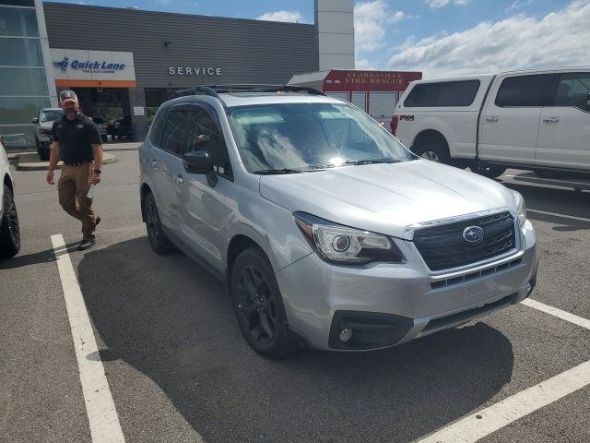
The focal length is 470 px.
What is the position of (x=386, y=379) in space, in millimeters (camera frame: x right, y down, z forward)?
(574, 989, 2939)

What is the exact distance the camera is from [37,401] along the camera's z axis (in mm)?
2846

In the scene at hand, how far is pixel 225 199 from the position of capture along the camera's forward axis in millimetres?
3459

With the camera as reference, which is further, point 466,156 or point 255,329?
point 466,156

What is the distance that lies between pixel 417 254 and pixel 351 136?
5.69 ft

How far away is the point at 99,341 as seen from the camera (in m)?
3.57

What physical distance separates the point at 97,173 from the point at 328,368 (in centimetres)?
420

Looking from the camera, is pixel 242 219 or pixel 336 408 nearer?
pixel 336 408

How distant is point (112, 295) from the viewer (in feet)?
14.6

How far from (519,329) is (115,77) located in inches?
1208

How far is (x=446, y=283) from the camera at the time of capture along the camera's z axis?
2619 mm

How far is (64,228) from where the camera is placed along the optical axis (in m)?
7.14

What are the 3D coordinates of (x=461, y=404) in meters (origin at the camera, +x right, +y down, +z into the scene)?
(0.95, 1.04, 2.68)

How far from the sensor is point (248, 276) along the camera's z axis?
3.26 m

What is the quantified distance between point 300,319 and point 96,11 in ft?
103

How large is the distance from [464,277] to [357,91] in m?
19.7

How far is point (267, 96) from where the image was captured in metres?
4.21

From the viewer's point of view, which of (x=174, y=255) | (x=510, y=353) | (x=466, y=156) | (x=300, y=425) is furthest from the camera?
(x=466, y=156)

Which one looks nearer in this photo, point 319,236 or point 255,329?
point 319,236

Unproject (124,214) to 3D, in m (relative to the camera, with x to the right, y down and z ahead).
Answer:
(-2.89, -0.12, 7.99)

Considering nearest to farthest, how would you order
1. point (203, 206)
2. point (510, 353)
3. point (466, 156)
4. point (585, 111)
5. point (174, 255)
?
point (510, 353)
point (203, 206)
point (174, 255)
point (585, 111)
point (466, 156)

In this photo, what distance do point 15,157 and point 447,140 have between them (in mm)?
17990

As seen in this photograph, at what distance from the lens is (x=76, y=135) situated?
5.76 meters
